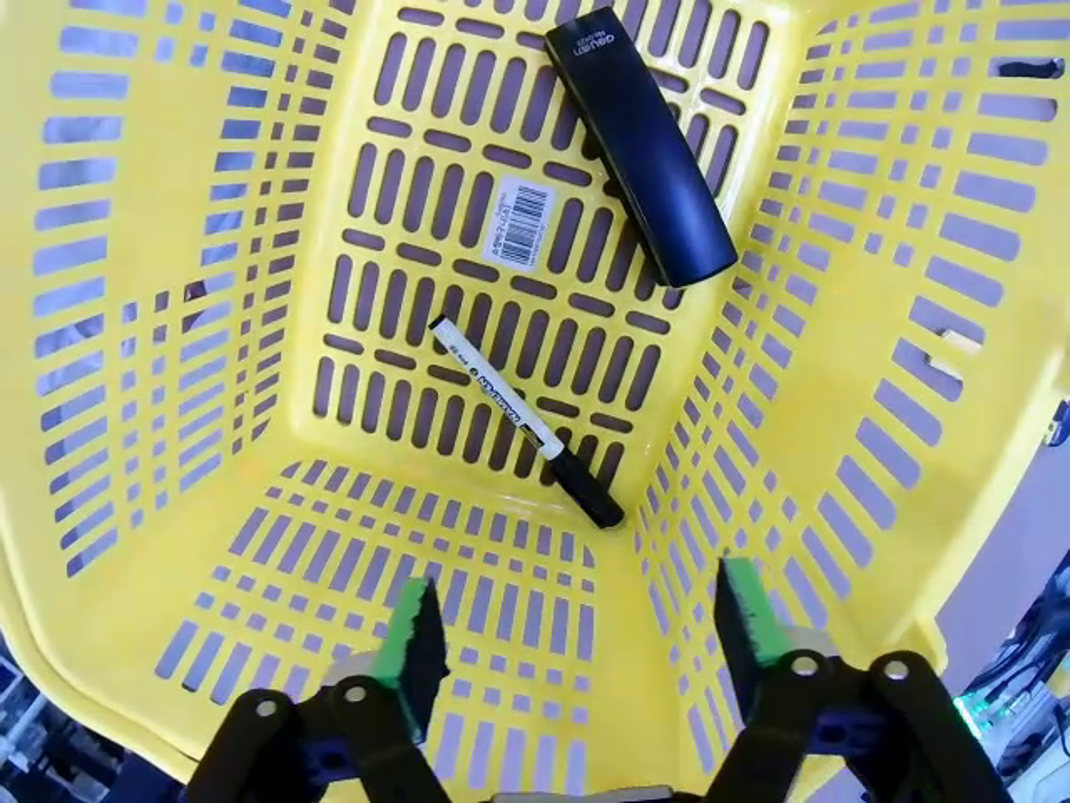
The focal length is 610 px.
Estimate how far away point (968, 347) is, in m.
0.114
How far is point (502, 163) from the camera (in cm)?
24.9
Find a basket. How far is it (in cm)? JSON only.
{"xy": [251, 184], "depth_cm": 20.2}
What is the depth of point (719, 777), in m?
0.077
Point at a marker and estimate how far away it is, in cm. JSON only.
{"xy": [580, 485], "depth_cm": 29.7}
